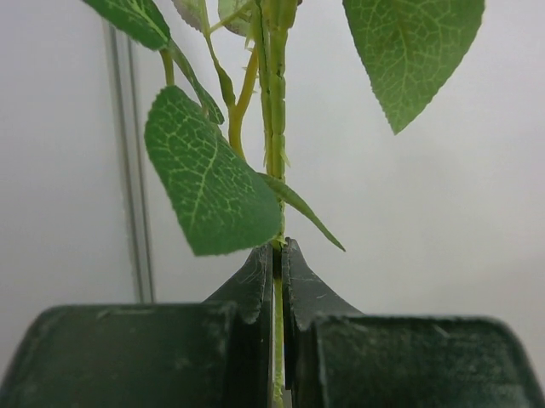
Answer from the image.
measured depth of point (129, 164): 55.3cm
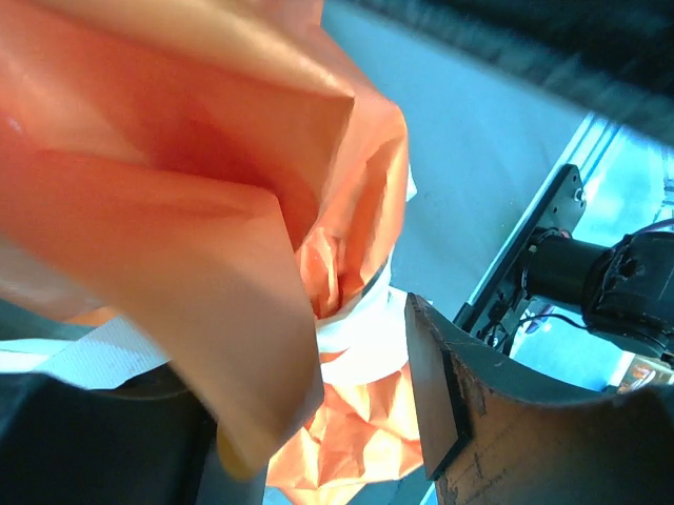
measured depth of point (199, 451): 6.4cm
